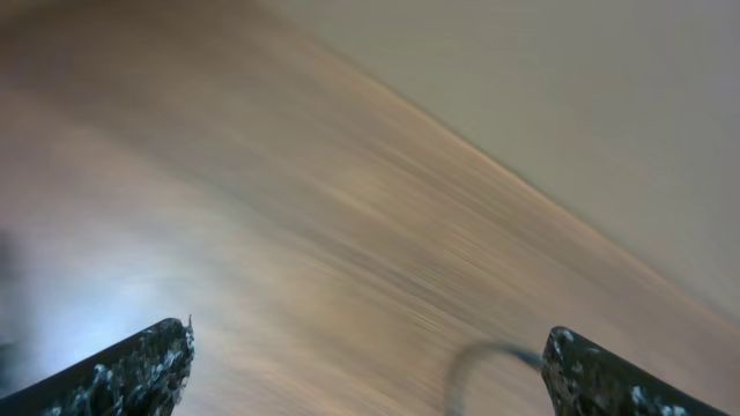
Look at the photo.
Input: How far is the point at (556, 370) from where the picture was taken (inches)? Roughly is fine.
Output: 4 in
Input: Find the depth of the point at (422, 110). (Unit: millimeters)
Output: 511 mm
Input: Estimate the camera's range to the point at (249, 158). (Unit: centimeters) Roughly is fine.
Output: 37 cm
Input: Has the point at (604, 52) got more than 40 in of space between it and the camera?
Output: nope
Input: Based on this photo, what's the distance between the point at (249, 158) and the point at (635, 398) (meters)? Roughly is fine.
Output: 0.35 m
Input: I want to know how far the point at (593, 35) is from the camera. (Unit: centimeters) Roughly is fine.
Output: 38 cm
